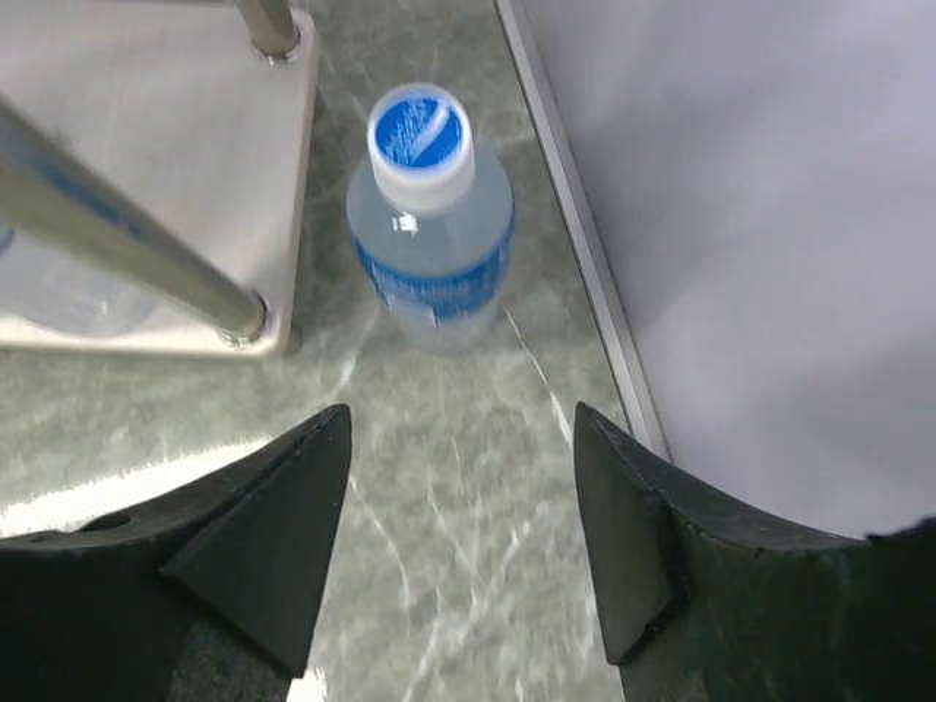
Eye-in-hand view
Q1. If the next step is grabbing the metal edge strip seen at 641,417, which way, right or left in the camera image, should the gripper head?
A1. Right

Q2. Pushing the metal leg seen at 53,196 from its left side in the image, would it travel toward the edge or the middle of the photo?
A2. The middle

Q3. Name the side of the metal edge strip seen at 641,417 where the metal leg seen at 53,196 is, left or right.
A3. Left

